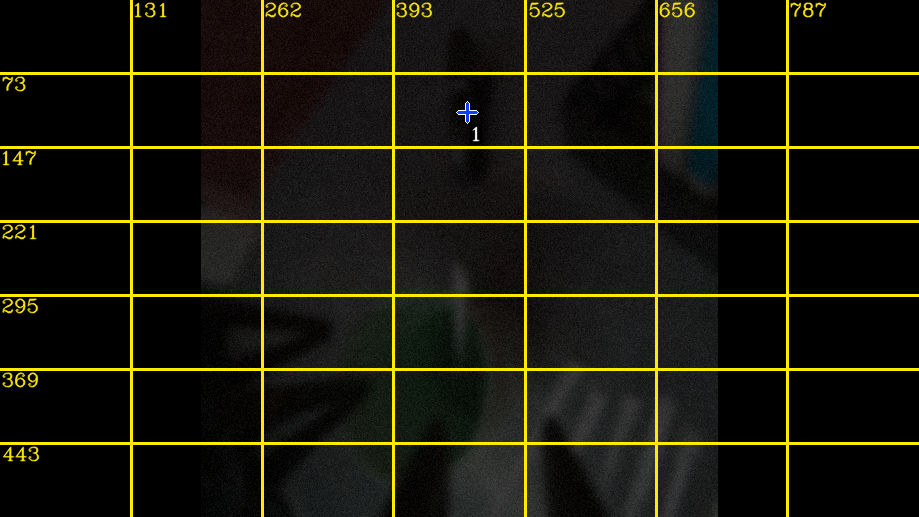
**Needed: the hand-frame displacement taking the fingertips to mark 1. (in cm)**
To land the fingertips on mark 1, translate the gripper 3.5 centimetres left, 6.5 centimetres up and 31.1 centimetres forward.

